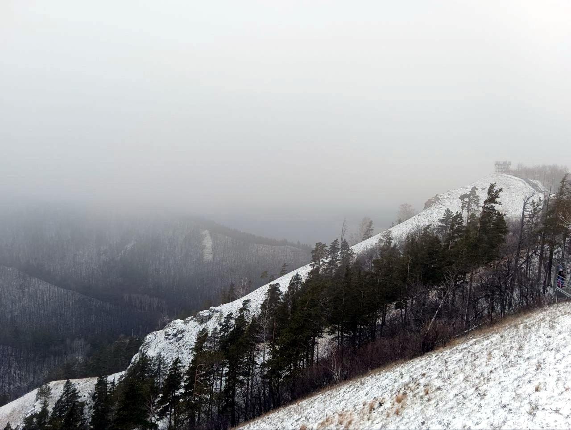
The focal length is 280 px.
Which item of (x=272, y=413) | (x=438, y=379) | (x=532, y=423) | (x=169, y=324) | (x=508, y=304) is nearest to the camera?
(x=532, y=423)

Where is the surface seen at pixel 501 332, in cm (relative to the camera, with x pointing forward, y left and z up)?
(1463, -1124, -610)

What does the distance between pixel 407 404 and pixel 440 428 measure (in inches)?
85.7

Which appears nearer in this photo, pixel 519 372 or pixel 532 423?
pixel 532 423

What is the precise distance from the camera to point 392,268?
31.0 m

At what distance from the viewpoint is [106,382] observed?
3716 cm

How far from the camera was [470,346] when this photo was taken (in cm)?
1430

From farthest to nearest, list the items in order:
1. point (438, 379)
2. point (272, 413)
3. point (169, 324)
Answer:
point (169, 324) → point (272, 413) → point (438, 379)

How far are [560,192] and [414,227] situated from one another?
47.6 meters

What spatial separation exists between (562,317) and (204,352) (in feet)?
85.5

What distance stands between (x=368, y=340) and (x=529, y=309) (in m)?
14.1

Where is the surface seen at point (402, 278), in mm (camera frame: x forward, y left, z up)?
(31625, -13142, -7111)

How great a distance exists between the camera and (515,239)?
43.4 metres

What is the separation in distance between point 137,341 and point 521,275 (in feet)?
284

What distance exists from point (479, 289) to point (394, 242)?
42997 millimetres

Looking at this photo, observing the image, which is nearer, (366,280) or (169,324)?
(366,280)

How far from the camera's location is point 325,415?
13.0 metres

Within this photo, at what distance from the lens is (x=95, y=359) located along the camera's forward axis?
64000 mm

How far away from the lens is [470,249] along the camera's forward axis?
25312 millimetres

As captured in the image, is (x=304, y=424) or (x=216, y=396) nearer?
(x=304, y=424)

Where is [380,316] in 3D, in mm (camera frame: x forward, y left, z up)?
(32406, -10995, -11716)

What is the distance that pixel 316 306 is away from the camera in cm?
2731

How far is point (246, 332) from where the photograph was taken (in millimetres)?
27250
